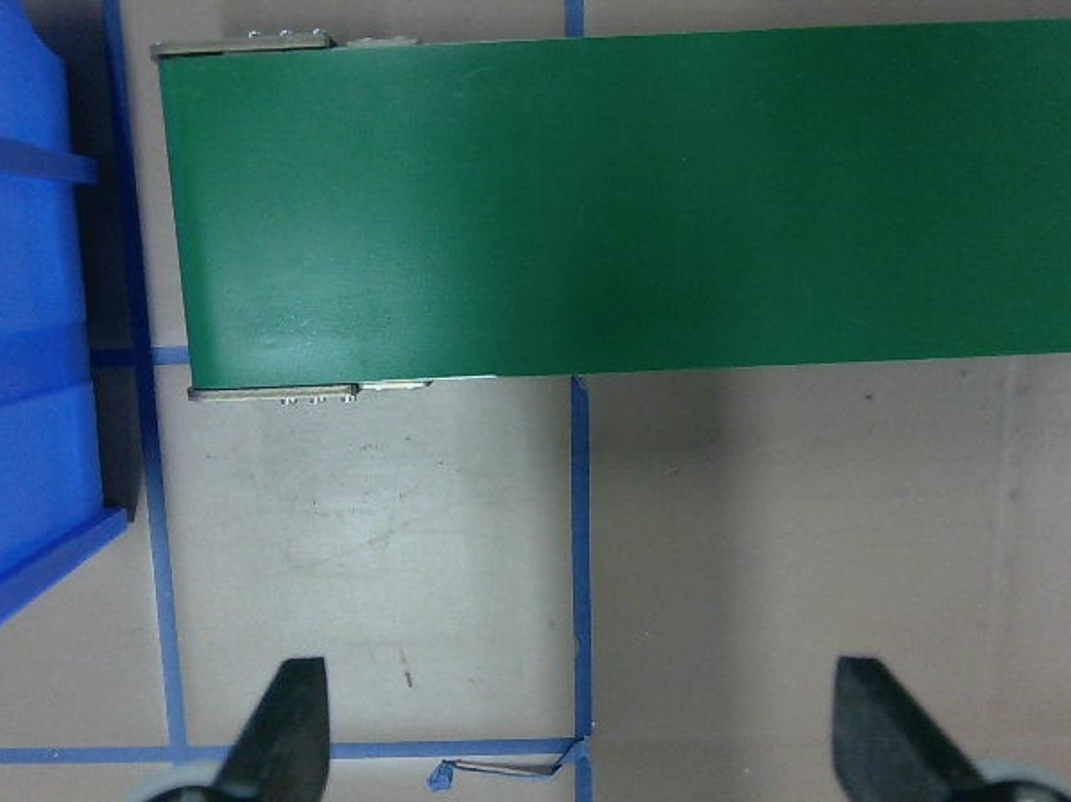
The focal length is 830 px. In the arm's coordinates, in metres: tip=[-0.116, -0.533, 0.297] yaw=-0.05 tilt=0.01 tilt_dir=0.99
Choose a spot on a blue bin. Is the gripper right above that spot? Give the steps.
Blue bin: at (27, 516)
Spot straight below the gripper: (547, 422)
Error right in the image: about -0.247 m
Error up in the image: about -0.025 m
Image right, in the arm's axes = (cos(yaw), sin(yaw)) = (cos(-0.05), sin(-0.05)) = (0.999, -0.050)
Image up, in the arm's axes = (-sin(yaw), cos(yaw)) = (0.050, 0.999)
Move = error right * image right + error up * image up = -0.247 * (0.999, -0.050) + (-0.025) * (0.050, 0.999) = (-0.248, -0.013) m
Goal = tip + move = (-0.116, -0.533) + (-0.248, -0.013) = (-0.364, -0.546) m
Length of the move = sqrt((-0.248)^2 + (-0.013)^2) = 0.248 m
Lined up (within 0.02 m)? 0.248 >= 0.02, so no
